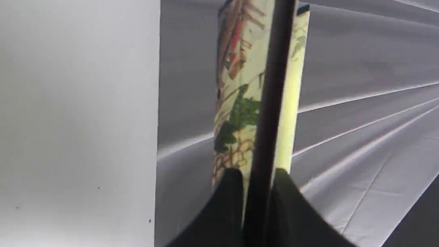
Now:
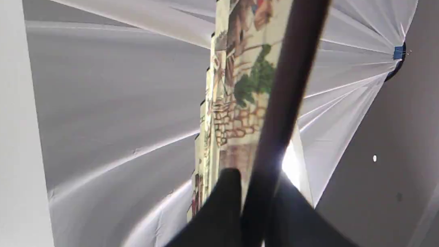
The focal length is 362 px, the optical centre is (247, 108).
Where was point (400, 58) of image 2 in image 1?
out of view
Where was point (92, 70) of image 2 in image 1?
[192, 36]
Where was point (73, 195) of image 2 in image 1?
[159, 162]
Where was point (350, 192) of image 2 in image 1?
[435, 200]
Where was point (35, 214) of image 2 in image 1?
[145, 179]
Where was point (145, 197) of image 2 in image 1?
hidden
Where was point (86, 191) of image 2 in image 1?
[172, 160]
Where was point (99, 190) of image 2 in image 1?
[184, 161]
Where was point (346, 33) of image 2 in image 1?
out of view
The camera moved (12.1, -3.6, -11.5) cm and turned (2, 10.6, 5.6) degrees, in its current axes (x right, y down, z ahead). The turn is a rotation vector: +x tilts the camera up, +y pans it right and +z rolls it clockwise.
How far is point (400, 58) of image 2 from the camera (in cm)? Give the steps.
In image 1: out of view, so can't triangulate
Depth by eye ≈ 149.7 cm
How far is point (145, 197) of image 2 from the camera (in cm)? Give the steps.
In image 1: hidden, so can't triangulate
Depth by eye ≈ 166.1 cm
